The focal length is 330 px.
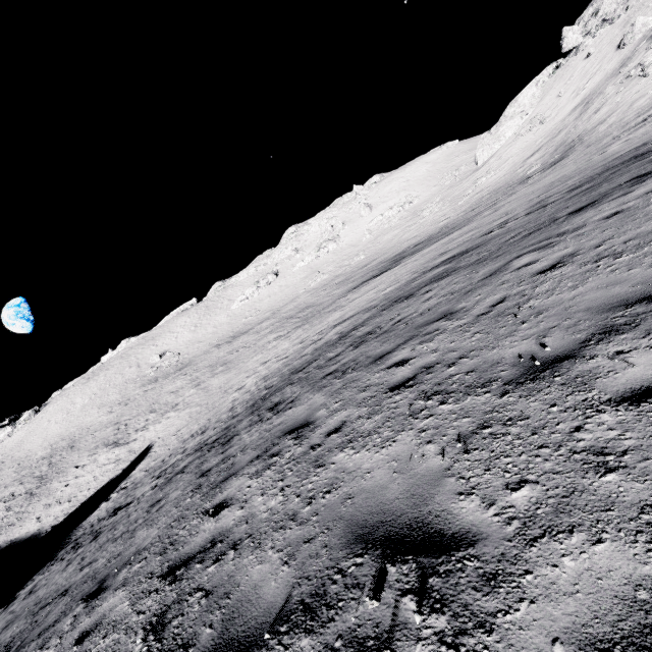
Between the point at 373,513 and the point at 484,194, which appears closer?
the point at 373,513

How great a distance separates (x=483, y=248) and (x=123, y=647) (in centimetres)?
1439

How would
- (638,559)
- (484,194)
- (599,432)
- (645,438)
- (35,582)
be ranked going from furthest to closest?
1. (484,194)
2. (35,582)
3. (599,432)
4. (645,438)
5. (638,559)

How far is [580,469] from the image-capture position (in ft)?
7.89

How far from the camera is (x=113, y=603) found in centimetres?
452

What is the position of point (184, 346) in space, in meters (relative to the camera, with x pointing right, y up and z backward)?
(-28.00, -4.14, -64.69)

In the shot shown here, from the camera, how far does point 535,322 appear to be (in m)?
4.93

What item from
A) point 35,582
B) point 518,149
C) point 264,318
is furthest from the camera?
point 264,318

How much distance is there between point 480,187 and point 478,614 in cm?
5181

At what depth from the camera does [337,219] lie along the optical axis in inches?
3049

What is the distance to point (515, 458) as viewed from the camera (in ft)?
9.14

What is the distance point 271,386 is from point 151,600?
11.1m

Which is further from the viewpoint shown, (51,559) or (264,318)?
(264,318)

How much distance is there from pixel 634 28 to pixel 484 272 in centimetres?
4849

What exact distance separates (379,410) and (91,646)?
4.55 m

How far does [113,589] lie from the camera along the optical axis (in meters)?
4.98

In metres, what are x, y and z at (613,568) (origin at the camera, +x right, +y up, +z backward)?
(1.57, -1.32, -1.78)

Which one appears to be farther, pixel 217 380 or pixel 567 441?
pixel 217 380

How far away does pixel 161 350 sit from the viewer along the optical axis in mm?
66938

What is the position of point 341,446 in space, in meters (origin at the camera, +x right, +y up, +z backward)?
(0.23, -1.75, -4.73)

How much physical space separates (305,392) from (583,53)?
63.5 metres

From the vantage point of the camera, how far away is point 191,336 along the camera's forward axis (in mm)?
67812

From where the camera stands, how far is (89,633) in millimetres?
4191
